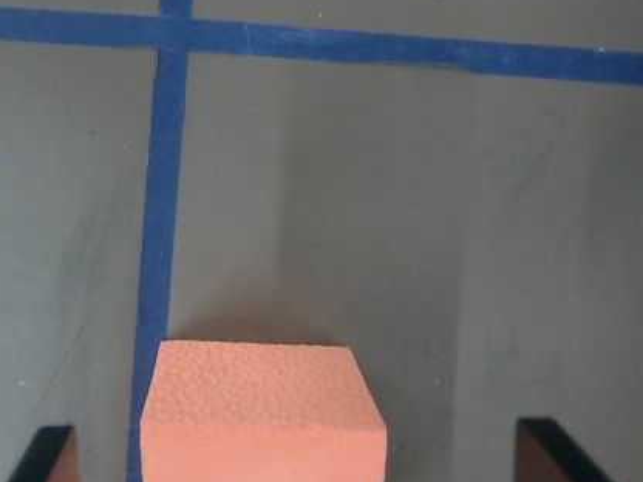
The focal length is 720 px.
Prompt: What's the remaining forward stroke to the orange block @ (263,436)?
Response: Something like 0.4 inches.

